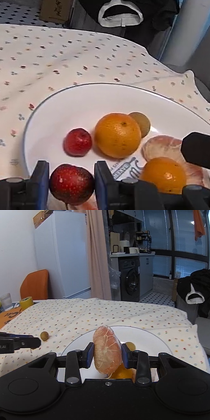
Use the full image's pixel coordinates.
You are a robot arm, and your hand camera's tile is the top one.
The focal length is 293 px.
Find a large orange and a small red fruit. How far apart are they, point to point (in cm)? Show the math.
Large orange: pixel (118, 135), depth ≈ 25.1 cm
Small red fruit: pixel (71, 184), depth ≈ 12.9 cm
Offset across the image ≈ 4.0 cm
Depth offset = 25.1 - 12.9 = 12.2 cm
Total distance = √(offset across the image² + depth offset²) = √(4.0² + 12.2²) = 12.8 cm
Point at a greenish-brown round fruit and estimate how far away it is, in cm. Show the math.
Position in the image: (140, 124)
Edge pixels: (136, 112), (148, 133)
Span in the image = √((148 - 136)² + (133 - 112)²) = 24 px
True span ≈ 2.4 cm
Depth = focal length × true span / span in the image = 293 × 2.4 / 24 = 29.3 cm
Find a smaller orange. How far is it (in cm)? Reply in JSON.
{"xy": [163, 175], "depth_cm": 22.1}
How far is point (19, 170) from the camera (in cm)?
23.6
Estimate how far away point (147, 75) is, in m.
0.431
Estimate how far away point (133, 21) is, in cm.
113.1
